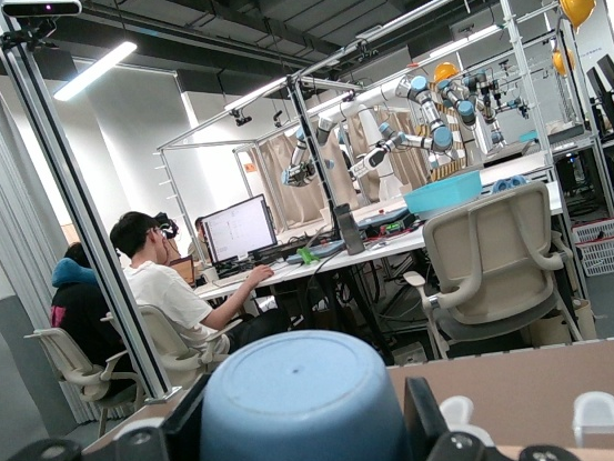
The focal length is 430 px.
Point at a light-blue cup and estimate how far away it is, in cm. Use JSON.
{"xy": [303, 428], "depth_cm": 10.5}
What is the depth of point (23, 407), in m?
1.236
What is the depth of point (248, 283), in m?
2.026
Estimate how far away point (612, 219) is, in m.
2.730
